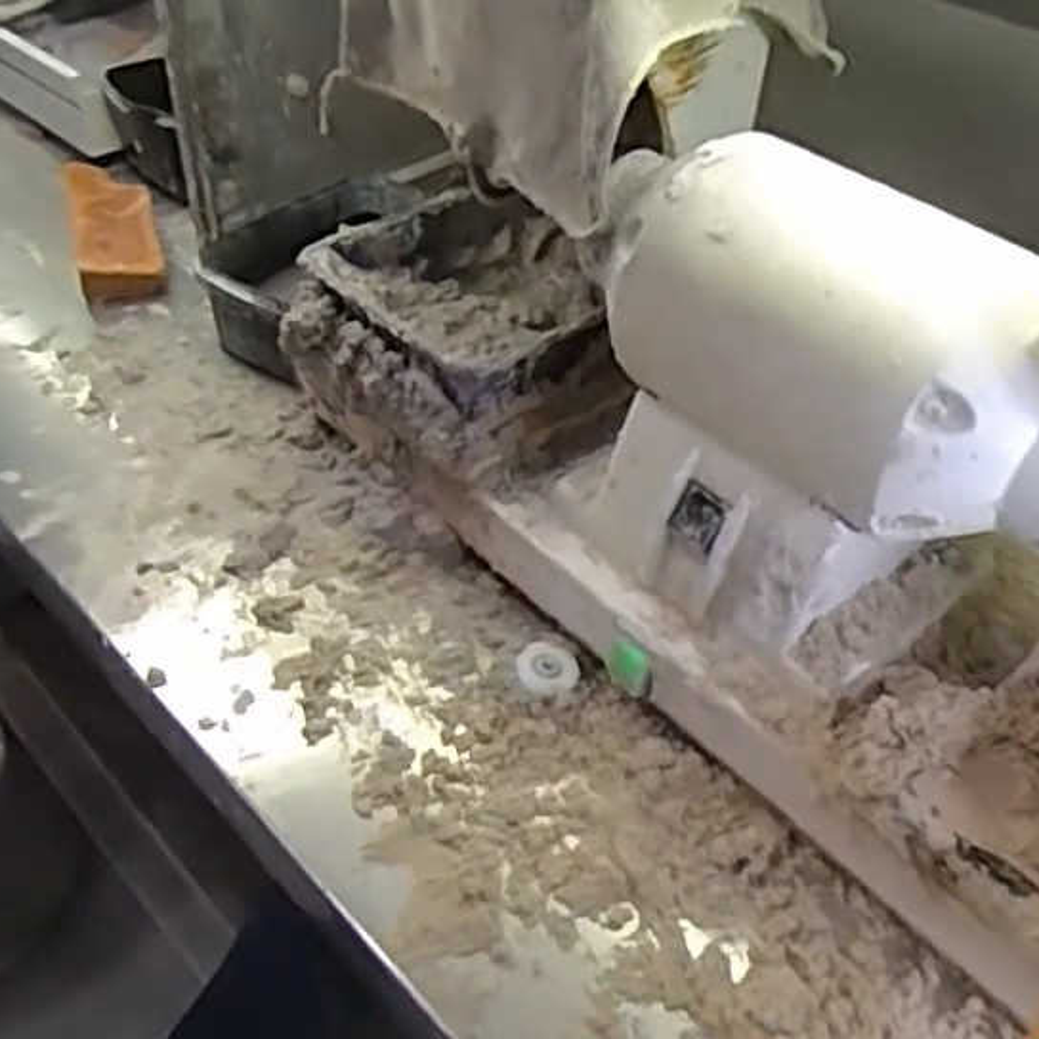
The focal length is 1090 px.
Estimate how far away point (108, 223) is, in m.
0.815
